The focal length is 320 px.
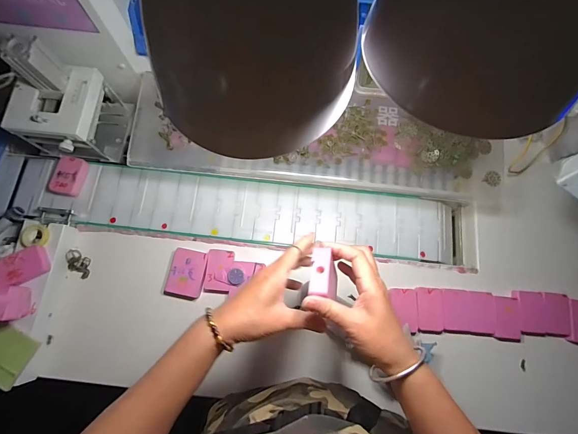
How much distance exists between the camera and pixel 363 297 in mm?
339

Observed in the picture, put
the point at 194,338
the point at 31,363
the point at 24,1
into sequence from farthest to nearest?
the point at 31,363 > the point at 24,1 > the point at 194,338

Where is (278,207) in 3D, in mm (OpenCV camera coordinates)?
(-19, -18, 603)

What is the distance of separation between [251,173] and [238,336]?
35.4 centimetres

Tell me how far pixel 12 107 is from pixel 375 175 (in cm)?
64.4

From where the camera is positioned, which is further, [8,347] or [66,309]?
[66,309]

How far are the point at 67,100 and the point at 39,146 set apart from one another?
0.14 m

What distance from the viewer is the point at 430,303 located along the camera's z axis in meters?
0.55

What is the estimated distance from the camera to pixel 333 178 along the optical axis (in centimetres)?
61.7

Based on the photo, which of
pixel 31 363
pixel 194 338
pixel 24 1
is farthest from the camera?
pixel 31 363

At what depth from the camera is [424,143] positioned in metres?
0.52

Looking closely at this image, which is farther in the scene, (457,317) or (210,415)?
(457,317)

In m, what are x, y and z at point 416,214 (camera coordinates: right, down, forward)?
(0.240, -0.004, 0.602)

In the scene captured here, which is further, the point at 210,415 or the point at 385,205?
the point at 385,205

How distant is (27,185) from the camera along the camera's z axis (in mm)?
620

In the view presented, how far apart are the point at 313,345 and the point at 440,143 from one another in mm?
393

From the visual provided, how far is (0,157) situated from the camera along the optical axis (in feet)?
1.98

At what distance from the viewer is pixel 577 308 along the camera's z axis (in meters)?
0.56

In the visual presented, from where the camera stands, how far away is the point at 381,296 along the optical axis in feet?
1.10

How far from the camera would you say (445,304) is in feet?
1.82

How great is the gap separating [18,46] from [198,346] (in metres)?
0.51

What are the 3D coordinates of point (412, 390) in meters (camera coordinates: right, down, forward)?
(0.122, 0.171, 0.318)

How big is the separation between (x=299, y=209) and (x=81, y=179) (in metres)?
0.41
